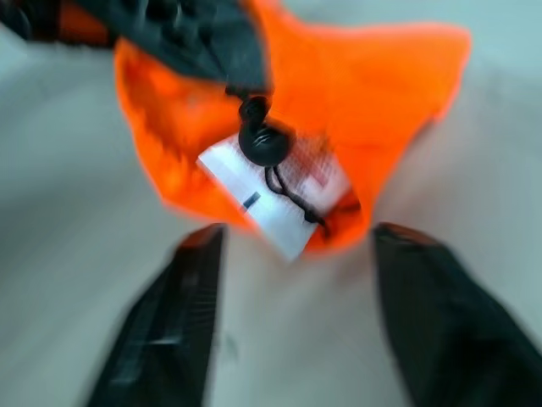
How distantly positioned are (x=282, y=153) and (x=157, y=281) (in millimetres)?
70

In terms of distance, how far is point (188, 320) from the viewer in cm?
6.4

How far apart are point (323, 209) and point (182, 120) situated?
0.250 ft

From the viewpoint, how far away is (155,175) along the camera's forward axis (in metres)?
0.148

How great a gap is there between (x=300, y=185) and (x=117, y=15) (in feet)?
0.286

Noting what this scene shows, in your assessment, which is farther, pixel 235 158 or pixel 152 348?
pixel 235 158

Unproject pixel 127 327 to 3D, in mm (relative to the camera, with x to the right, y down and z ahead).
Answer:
(-26, 23, 63)

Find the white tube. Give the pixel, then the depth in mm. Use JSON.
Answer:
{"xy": [284, 199], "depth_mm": 142}

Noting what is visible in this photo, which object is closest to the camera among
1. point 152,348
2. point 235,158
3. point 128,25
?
point 152,348

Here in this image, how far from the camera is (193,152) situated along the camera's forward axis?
15.4 cm

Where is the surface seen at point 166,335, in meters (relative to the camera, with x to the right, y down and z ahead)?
(-0.018, 0.024, 0.061)

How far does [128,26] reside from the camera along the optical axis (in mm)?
97

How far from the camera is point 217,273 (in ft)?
0.292

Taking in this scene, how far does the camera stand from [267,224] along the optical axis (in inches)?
5.49

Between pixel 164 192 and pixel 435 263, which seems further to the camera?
pixel 164 192

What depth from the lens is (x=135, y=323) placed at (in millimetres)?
63

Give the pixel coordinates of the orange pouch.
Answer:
(373, 94)

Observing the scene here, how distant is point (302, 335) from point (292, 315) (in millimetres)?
10

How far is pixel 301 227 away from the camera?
0.141m
